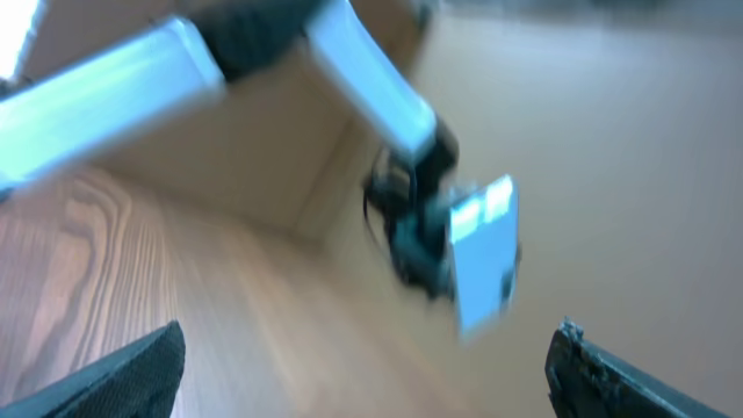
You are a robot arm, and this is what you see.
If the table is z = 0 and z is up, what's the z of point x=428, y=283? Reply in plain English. It's 23.8 cm up.
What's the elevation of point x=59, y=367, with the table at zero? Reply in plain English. It's 0.0 cm up.
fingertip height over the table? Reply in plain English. The drop is 27.5 cm.
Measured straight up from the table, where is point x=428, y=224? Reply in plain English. It's 28.5 cm up.
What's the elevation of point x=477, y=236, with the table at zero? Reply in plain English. Its height is 30.3 cm.
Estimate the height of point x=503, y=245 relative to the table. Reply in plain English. Its height is 30.8 cm.
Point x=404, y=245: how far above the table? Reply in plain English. It's 25.7 cm up.
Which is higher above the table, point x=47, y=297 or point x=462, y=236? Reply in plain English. It's point x=462, y=236.
